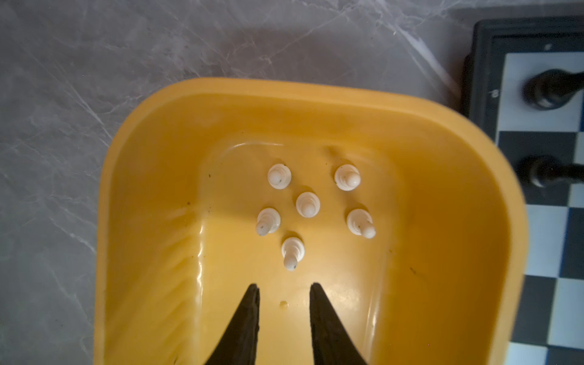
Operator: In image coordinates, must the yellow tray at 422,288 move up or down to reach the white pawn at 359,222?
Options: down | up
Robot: up
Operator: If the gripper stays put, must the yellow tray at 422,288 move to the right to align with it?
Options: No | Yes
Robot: No
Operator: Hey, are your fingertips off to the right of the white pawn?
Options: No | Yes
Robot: No
